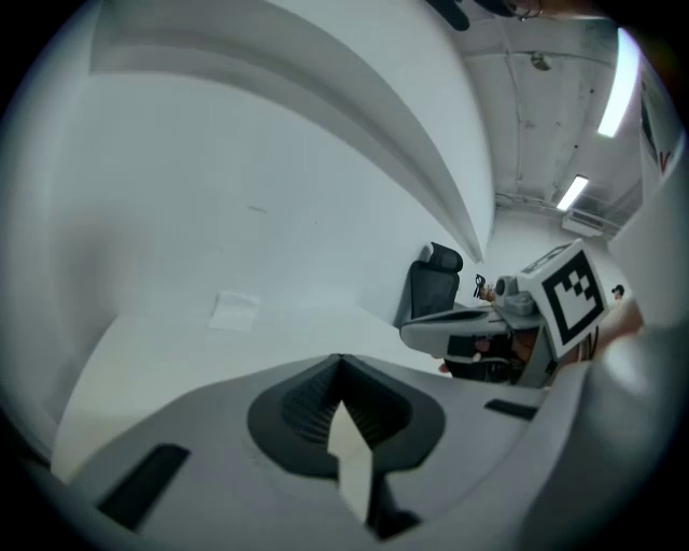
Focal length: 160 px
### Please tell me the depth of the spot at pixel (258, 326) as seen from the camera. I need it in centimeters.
37.9

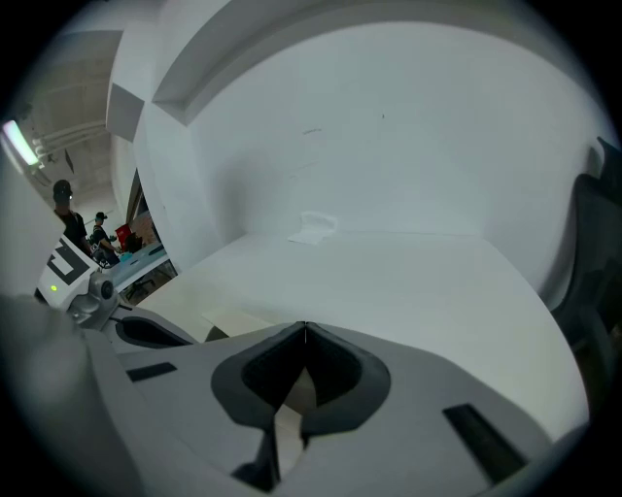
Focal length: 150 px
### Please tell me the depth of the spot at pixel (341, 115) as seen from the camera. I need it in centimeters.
27.1

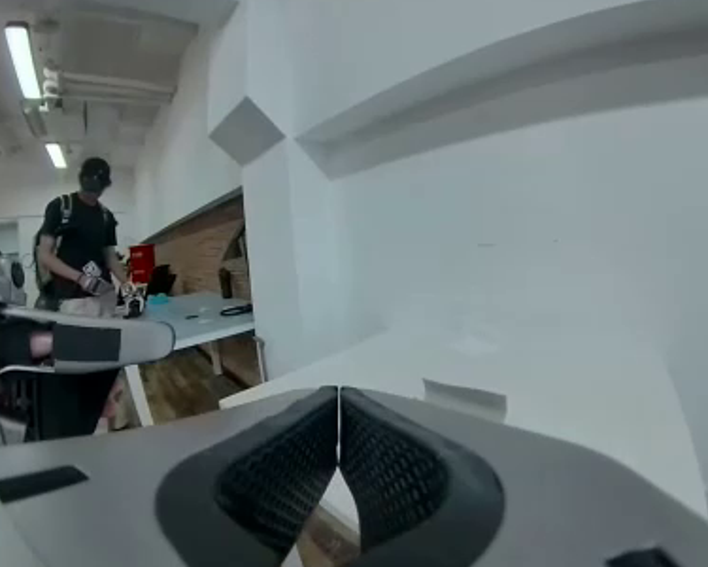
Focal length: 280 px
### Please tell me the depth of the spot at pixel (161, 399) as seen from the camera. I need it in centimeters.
199.7

